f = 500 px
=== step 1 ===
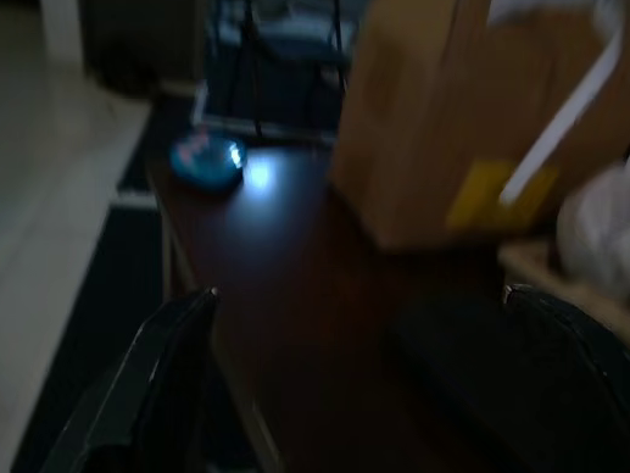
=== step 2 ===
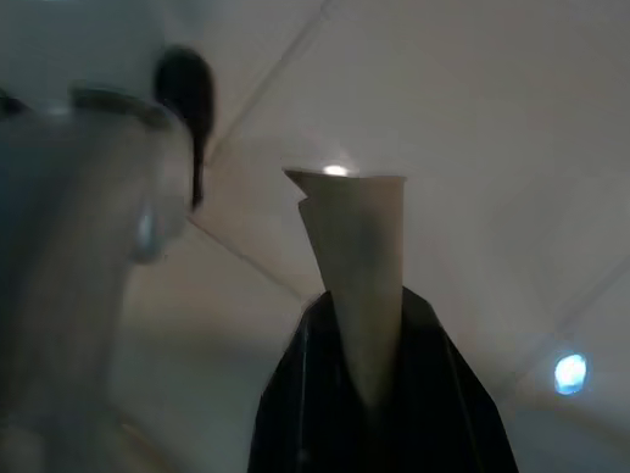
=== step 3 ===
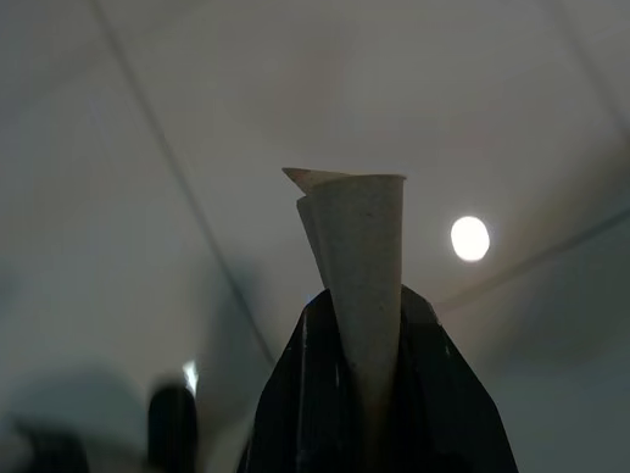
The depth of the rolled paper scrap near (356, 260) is 7.8 cm.
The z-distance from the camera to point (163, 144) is 75.4 cm.
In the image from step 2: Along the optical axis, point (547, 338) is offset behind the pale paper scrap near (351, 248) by 74.2 cm.
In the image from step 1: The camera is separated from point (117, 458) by 6.5 cm.
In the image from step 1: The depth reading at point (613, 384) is 7.4 cm.
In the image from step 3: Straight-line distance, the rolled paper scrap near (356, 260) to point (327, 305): 1.3 cm.
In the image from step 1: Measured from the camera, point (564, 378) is 8.5 cm away.
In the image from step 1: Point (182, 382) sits 8.5 cm from the camera.
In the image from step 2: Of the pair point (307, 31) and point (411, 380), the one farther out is point (307, 31).
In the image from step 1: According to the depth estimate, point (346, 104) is 46.4 cm from the camera.
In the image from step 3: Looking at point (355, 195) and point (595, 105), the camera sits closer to point (355, 195).
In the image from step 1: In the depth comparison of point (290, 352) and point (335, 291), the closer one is point (290, 352).
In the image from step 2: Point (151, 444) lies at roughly 83.2 cm from the camera.
